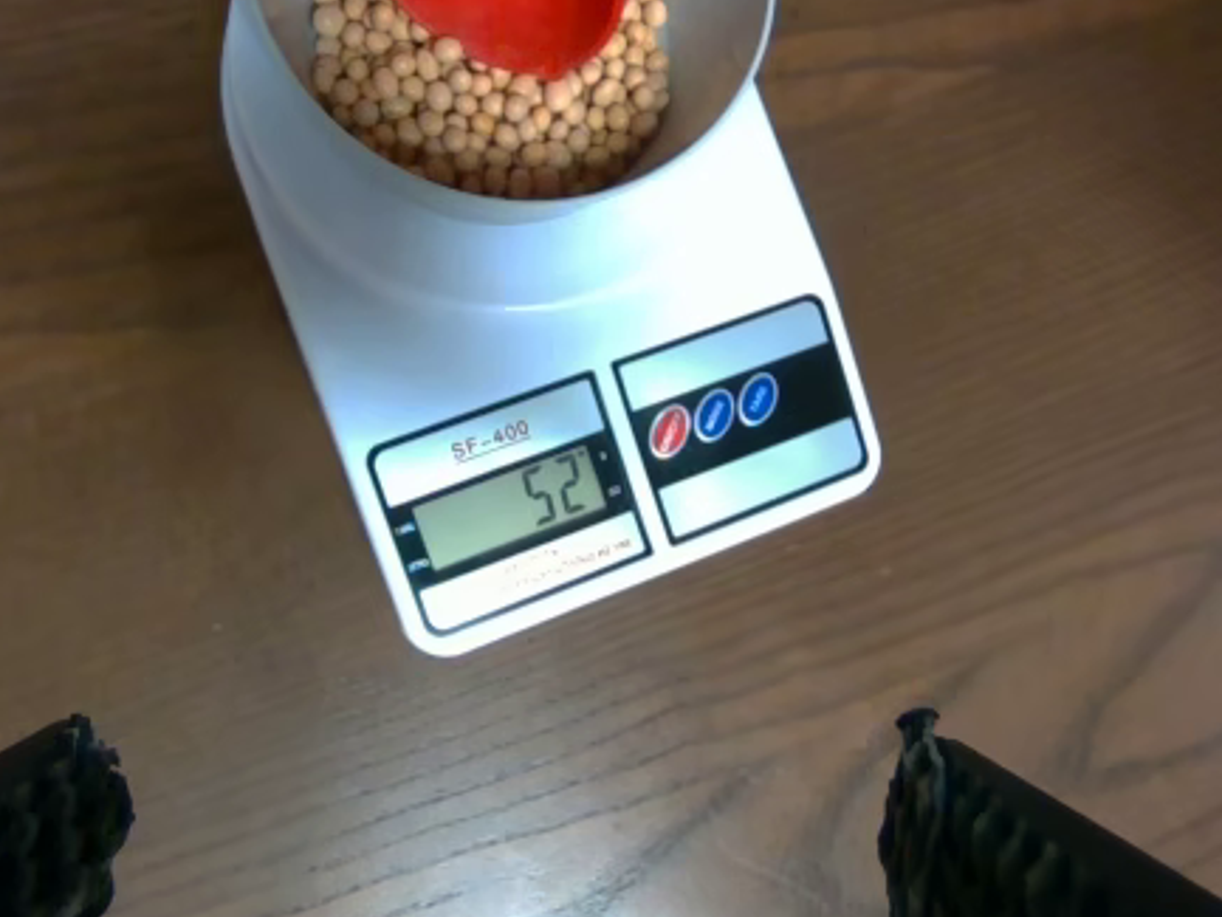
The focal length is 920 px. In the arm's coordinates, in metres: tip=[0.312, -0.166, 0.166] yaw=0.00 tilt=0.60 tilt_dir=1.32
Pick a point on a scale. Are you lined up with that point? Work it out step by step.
Scale: pixel (582, 365)
Going straight down, the gripper lands at: (409, 654)
Offset right in the picture: about 0.045 m
Offset up in the picture: about 0.081 m
Picture right, in the arm's axes = (cos(yaw), sin(yaw)) = (cos(0.00), sin(0.00)) = (1.000, 0.000)
Picture up, in the arm's axes = (-sin(yaw), cos(yaw)) = (0.000, 1.000)
Move = offset right * picture right + offset up * picture up = 0.045 * (1.000, 0.000) + 0.081 * (0.000, 1.000) = (0.045, 0.081) m
New position = tip + move = (0.312, -0.166) + (0.045, 0.081) = (0.357, -0.085) m
Length of the move = sqrt(0.045^2 + 0.081^2) = 0.093 m
Lined up (within 0.02 m)? 0.093 >= 0.02, so no
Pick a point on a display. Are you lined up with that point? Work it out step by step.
Display: pixel (540, 495)
Going straight down, the gripper lands at: (409, 654)
Offset right in the picture: about 0.034 m
Offset up in the picture: about 0.045 m
Picture right, in the arm's axes = (cos(yaw), sin(yaw)) = (cos(0.00), sin(0.00)) = (1.000, 0.000)
Picture up, in the arm's axes = (-sin(yaw), cos(yaw)) = (0.000, 1.000)
Move = offset right * picture right + offset up * picture up = 0.034 * (1.000, 0.000) + 0.045 * (0.000, 1.000) = (0.034, 0.045) m
New position = tip + move = (0.312, -0.166) + (0.034, 0.045) = (0.346, -0.121) m
Length of the move = sqrt(0.034^2 + 0.045^2) = 0.056 m
Lined up (within 0.02 m)? 0.056 >= 0.02, so no
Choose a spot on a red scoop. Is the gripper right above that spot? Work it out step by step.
Red scoop: pixel (526, 7)
Going straight down, the gripper lands at: (409, 654)
Offset right in the picture: about 0.021 m
Offset up in the picture: about 0.161 m
Picture right, in the arm's axes = (cos(yaw), sin(yaw)) = (cos(0.00), sin(0.00)) = (1.000, 0.000)
Picture up, in the arm's axes = (-sin(yaw), cos(yaw)) = (0.000, 1.000)
Move = offset right * picture right + offset up * picture up = 0.021 * (1.000, 0.000) + 0.161 * (0.000, 1.000) = (0.021, 0.161) m
New position = tip + move = (0.312, -0.166) + (0.021, 0.161) = (0.333, -0.005) m
Length of the move = sqrt(0.021^2 + 0.161^2) = 0.162 m
Lined up (within 0.02 m)? 0.162 >= 0.02, so no
